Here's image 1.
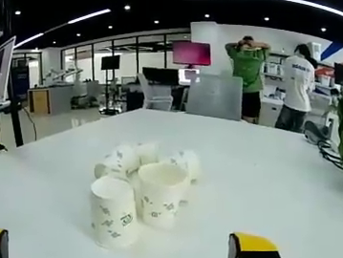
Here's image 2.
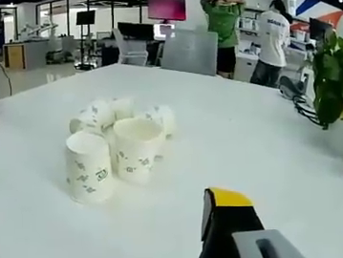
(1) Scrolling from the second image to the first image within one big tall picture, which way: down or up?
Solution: Up.
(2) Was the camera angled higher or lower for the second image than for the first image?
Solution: Lower.
